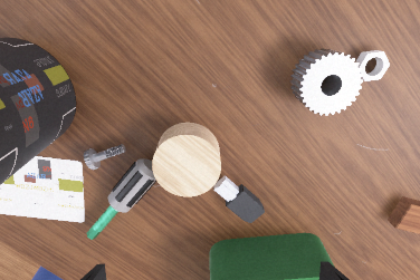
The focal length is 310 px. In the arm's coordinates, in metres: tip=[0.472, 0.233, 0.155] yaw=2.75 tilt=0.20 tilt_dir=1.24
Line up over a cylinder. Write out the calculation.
Cylinder: at (187, 160)
Where the gripper would land: (209, 171)
Error right in the picture ≈ -0.013 m
Error up in the picture ≈ 0.009 m
Picture right, in the arm's axes = (cos(yaw), sin(yaw)) = (cos(2.75), sin(2.75)) = (-0.924, 0.382)
Picture up, in the arm's axes = (-sin(yaw), cos(yaw)) = (-0.382, -0.924)
Move = error right × picture right + error up × picture up = -0.013 × (-0.924, 0.382) + 0.009 × (-0.382, -0.924) = (0.009, -0.013) m
New position = tip + move = (0.472, 0.233) + (0.009, -0.013) = (0.481, 0.220) m
Length of the move = √(0.009² + (-0.013)²) = 0.016 m
Lined up already (within 0.02 m)? 0.016 < 0.02, so yes
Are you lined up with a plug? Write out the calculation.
Plug: at (239, 200)
Where the gripper would land: (209, 171)
Error right in the picture ≈ 0.022 m
Error up in the picture ≈ -0.030 m
Picture right, in the arm's axes = (cos(yaw), sin(yaw)) = (cos(2.75), sin(2.75)) = (-0.924, 0.382)
Picture up, in the arm's axes = (-sin(yaw), cos(yaw)) = (-0.382, -0.924)
Move = error right × picture right + error up × picture up = 0.022 × (-0.924, 0.382) + (-0.030) × (-0.382, -0.924) = (-0.009, 0.036) m
New position = tip + move = (0.472, 0.233) + (-0.009, 0.036) = (0.463, 0.269) m
Length of the move = √((-0.009)² + 0.036²) = 0.037 m
Lined up (within 0.02 m)? 0.037 ≥ 0.02, so no
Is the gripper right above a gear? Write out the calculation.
Gear: at (333, 86)
Where the gripper would land: (209, 171)
Error right in the picture ≈ 0.076 m
Error up in the picture ≈ 0.050 m
Picture right, in the arm's axes = (cos(yaw), sin(yaw)) = (cos(2.75), sin(2.75)) = (-0.924, 0.382)
Picture up, in the arm's axes = (-sin(yaw), cos(yaw)) = (-0.382, -0.924)
Move = error right × picture right + error up × picture up = 0.076 × (-0.924, 0.382) + 0.050 × (-0.382, -0.924) = (-0.089, -0.017) m
New position = tip + move = (0.472, 0.233) + (-0.089, -0.017) = (0.383, 0.216) m
Length of the move = √((-0.089)² + (-0.017)²) = 0.091 m
Lined up (within 0.02 m)? 0.091 ≥ 0.02, so no
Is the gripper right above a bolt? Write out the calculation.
Bolt: at (99, 155)
Where the gripper would land: (209, 171)
Error right in the picture ≈ -0.074 m
Error up in the picture ≈ 0.006 m
Picture right, in the arm's axes = (cos(yaw), sin(yaw)) = (cos(2.75), sin(2.75)) = (-0.924, 0.382)
Picture up, in the arm's axes = (-sin(yaw), cos(yaw)) = (-0.382, -0.924)
Move = error right × picture right + error up × picture up = -0.074 × (-0.924, 0.382) + 0.006 × (-0.382, -0.924) = (0.066, -0.034) m
New position = tip + move = (0.472, 0.233) + (0.066, -0.034) = (0.538, 0.199) m
Length of the move = √(0.066² + (-0.034)²) = 0.074 m
Lined up (within 0.02 m)? 0.074 ≥ 0.02, so no
